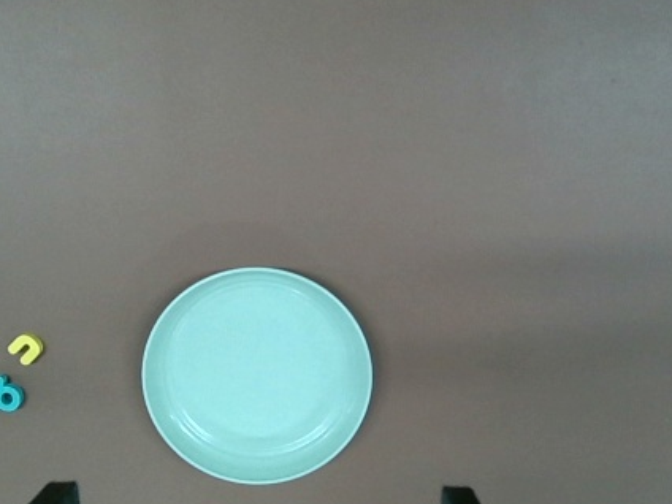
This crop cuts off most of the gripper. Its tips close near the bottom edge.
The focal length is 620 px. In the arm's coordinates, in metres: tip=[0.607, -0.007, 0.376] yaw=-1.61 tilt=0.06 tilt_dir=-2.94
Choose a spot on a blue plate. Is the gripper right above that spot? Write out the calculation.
Blue plate: pixel (259, 368)
Going straight down, the gripper lands at: (283, 275)
Error right in the picture: about -0.024 m
Error up in the picture: about -0.088 m
Picture right, in the arm's axes = (cos(yaw), sin(yaw)) = (cos(-1.61), sin(-1.61)) = (-0.039, -0.999)
Picture up, in the arm's axes = (-sin(yaw), cos(yaw)) = (0.999, -0.039)
Move = error right * picture right + error up * picture up = -0.024 * (-0.039, -0.999) + (-0.088) * (0.999, -0.039) = (-0.087, 0.027) m
Goal = tip + move = (0.607, -0.007) + (-0.087, 0.027) = (0.520, 0.020) m
Distance to move = sqrt((-0.087)^2 + 0.027^2) = 0.091 m
Lined up (within 0.02 m)? 0.091 >= 0.02, so no
